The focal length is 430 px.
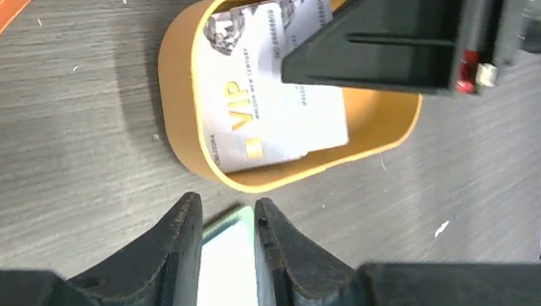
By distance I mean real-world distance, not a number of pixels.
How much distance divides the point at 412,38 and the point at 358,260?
20.8 cm

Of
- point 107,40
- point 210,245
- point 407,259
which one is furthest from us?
point 407,259

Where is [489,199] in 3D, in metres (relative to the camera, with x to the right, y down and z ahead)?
(0.251, 0.054, 0.514)

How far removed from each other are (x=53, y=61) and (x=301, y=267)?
0.527 ft

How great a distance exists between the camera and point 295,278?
0.074 meters

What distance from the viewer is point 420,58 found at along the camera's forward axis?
21.2 cm

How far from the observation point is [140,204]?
0.223 metres

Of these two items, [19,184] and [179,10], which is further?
[179,10]

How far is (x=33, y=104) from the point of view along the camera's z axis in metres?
0.182

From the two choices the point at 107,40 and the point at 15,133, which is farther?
the point at 107,40

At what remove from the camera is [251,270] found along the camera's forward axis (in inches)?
10.78

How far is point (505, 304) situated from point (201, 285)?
0.771 ft

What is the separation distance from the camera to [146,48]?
0.707 ft

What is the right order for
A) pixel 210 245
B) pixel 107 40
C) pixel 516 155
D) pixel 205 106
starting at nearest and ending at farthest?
pixel 107 40 → pixel 205 106 → pixel 210 245 → pixel 516 155

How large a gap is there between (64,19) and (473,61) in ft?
0.624

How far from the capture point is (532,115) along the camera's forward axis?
577 mm

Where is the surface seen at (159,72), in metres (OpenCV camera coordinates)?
(-0.057, -0.041, 0.214)

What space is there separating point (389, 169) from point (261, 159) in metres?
0.170

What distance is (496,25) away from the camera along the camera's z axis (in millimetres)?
199

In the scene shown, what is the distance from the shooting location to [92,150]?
0.663 ft

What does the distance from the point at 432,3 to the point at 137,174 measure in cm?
16.7

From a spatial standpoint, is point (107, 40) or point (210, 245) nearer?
point (107, 40)

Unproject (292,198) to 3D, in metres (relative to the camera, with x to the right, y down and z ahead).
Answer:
(0.015, 0.032, 0.299)
